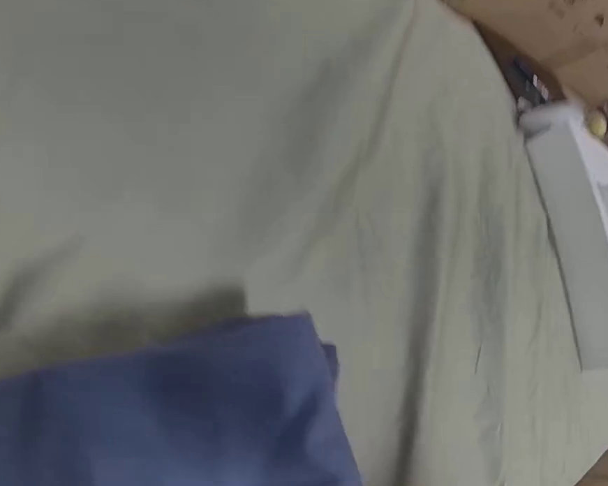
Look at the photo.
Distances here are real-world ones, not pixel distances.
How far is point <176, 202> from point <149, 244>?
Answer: Approximately 2.6 cm.
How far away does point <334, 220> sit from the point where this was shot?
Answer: 24.1 cm or so.
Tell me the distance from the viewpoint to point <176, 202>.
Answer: About 20.0 cm.
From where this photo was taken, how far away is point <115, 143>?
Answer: 19.6 cm or so.
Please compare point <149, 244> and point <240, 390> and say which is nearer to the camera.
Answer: Point <240, 390> is nearer.
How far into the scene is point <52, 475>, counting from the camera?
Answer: I'd estimate 11.4 cm.
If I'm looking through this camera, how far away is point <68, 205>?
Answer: I'd say 17.4 cm.
